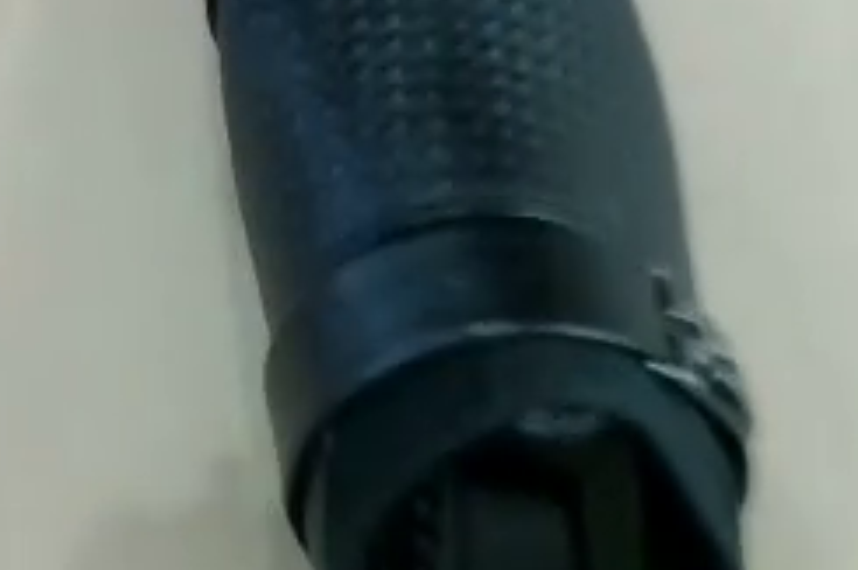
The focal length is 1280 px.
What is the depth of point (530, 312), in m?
0.189
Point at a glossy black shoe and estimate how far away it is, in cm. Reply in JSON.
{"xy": [502, 393], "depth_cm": 18.2}
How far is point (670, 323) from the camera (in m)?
0.198
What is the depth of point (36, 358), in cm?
27.1
